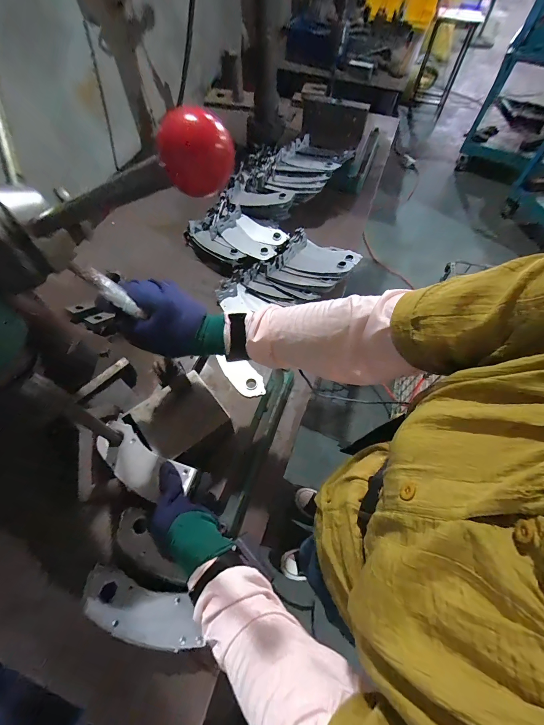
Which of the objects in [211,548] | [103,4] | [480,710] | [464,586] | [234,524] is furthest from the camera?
[103,4]

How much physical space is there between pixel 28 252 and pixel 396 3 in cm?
275.1

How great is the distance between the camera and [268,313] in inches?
15.51

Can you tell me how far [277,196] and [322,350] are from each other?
68.1cm

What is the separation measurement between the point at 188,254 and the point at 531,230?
2183 millimetres

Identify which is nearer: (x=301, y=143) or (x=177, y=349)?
(x=177, y=349)

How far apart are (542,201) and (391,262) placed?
1.027 m

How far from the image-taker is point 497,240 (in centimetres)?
196.1

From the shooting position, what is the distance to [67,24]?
38.85 inches

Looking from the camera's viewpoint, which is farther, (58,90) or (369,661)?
(58,90)

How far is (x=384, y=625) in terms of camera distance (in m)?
0.203

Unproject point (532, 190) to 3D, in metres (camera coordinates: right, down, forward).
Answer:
(1.715, -1.131, 1.997)

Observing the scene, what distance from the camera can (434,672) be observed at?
0.558 ft

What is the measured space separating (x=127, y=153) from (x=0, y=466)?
1394 mm

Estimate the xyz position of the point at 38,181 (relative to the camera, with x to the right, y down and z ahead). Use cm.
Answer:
(-84.6, -65.7, 109.9)

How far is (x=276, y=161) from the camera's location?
90.7cm

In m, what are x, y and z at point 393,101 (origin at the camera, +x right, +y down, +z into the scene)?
(0.660, -1.423, 1.653)

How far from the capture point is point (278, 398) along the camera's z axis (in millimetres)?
639

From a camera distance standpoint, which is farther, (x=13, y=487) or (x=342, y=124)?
(x=342, y=124)

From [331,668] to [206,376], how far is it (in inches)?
18.55

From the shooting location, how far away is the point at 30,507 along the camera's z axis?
58.6 cm

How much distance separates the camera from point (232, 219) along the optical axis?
864 mm

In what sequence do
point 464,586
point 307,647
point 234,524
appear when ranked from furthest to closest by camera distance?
point 234,524 → point 307,647 → point 464,586
